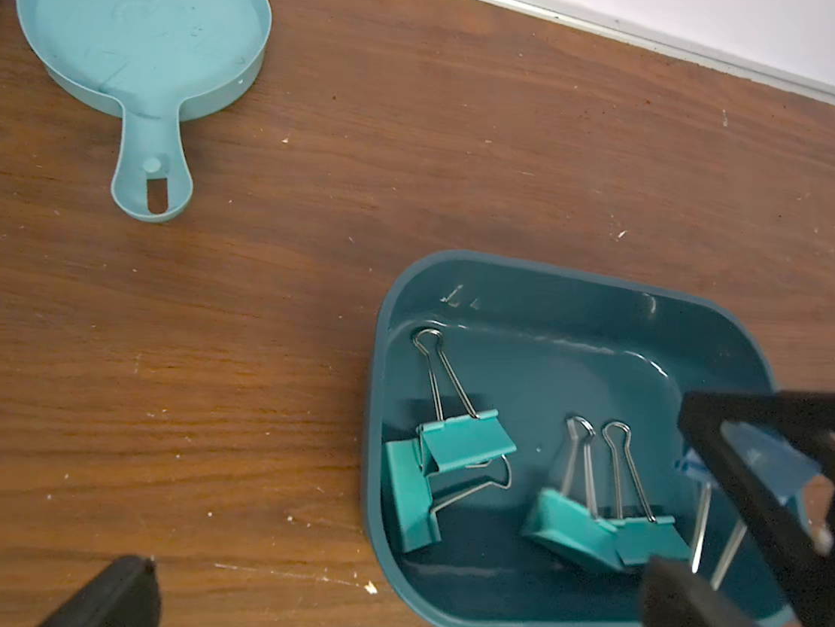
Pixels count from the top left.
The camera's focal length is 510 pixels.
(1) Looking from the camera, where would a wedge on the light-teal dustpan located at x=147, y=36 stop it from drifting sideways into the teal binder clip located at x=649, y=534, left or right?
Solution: right
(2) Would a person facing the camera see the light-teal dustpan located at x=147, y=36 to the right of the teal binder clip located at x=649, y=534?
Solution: yes
